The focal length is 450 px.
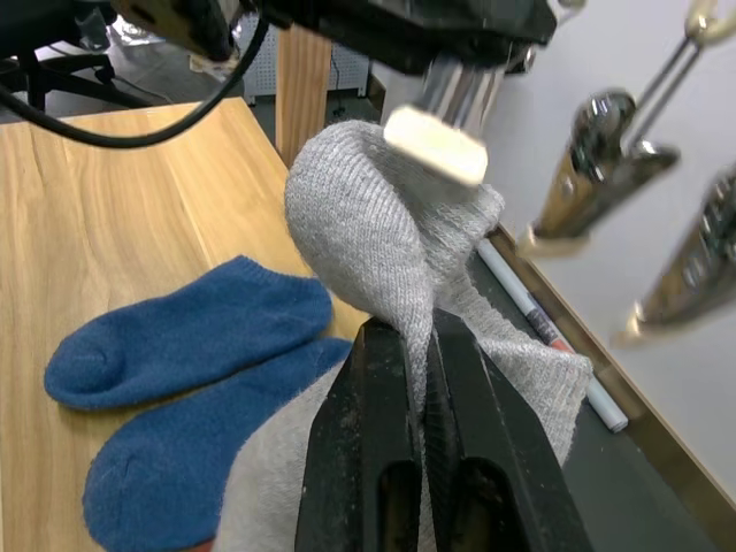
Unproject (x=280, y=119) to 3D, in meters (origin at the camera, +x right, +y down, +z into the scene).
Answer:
(-0.086, -0.151, 0.438)

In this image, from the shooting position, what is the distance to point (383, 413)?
6.3 cm

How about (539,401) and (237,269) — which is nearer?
(539,401)

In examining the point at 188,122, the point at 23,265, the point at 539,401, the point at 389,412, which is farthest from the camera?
the point at 23,265

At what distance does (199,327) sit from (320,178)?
243 mm

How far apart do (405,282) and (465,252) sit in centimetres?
2.4

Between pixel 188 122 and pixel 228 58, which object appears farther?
pixel 188 122

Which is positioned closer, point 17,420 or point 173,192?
point 17,420

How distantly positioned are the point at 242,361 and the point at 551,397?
23.0 cm

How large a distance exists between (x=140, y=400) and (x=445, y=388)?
0.808ft

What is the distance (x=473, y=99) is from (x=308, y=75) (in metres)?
0.346

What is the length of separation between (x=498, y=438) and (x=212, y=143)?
1.491 ft

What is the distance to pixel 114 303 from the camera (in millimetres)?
312

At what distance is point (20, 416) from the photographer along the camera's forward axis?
25.3cm

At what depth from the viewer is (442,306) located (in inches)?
4.20

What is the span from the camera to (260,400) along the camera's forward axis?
0.273 m

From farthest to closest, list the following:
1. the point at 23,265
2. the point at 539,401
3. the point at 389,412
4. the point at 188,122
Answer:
1. the point at 23,265
2. the point at 188,122
3. the point at 539,401
4. the point at 389,412

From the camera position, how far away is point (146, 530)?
0.217 meters

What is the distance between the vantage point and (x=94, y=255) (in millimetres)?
337

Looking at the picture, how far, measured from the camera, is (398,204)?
0.090m

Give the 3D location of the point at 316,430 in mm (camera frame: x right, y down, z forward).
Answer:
(-8, 23, 66)

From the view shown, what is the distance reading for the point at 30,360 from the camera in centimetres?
27.6

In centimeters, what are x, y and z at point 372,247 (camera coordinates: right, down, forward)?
(0.1, -0.5, 8.4)
